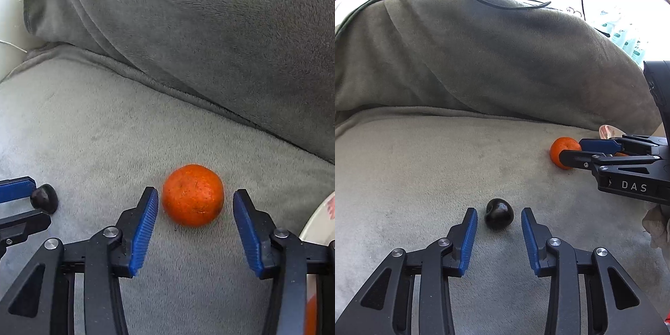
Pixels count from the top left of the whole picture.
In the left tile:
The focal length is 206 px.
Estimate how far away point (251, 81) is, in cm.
14.7
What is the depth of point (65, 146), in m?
0.17
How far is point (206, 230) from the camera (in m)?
0.13
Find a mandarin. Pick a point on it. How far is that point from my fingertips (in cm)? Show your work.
Where the fingertips would meet: at (195, 198), depth ≈ 12.9 cm
Mandarin: at (193, 195), depth ≈ 11.6 cm
Forward = object depth − fingertip depth = 11.6 − 12.9 = -1.3 cm
Right of the fingertips ≈ -0.1 cm
Down from the fingertips ≈ -0.5 cm
Distance = √(forward² + right² + down²) = √((-1.3)² + (-0.1)² + (-0.5)²) = 1.4 cm
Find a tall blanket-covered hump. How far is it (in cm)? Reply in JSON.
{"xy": [259, 31], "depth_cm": 10.8}
